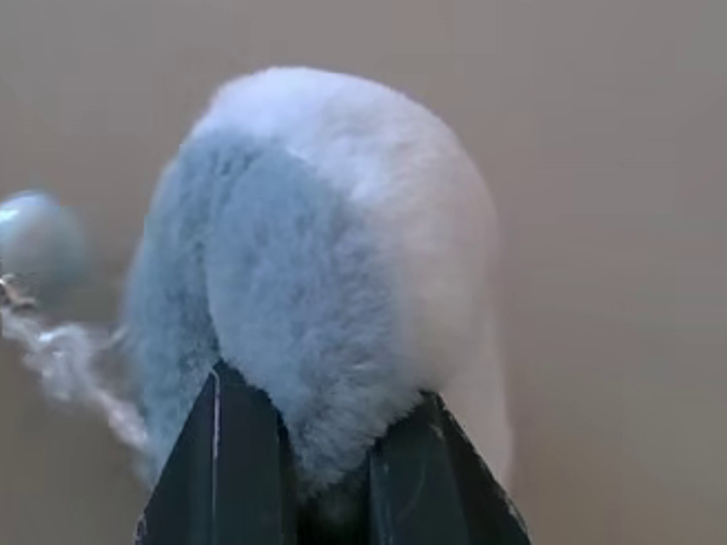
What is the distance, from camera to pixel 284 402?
10.1 centimetres

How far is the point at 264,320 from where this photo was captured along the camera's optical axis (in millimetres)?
105

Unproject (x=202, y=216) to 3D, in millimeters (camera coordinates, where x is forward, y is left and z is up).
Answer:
(116, 22, 8)

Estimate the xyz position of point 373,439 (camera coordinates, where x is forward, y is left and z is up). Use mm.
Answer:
(98, -1, -19)

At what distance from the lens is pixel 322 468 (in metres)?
0.098

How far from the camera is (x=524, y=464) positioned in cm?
16.0

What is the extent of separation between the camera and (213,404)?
0.331 ft

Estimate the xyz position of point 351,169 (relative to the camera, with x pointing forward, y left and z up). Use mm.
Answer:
(106, 2, 12)

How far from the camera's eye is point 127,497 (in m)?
0.144

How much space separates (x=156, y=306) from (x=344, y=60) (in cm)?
8.3

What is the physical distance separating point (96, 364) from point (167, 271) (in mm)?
24

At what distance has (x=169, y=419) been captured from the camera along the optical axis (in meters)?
0.117

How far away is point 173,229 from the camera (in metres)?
0.119

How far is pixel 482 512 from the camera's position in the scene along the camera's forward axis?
89 millimetres
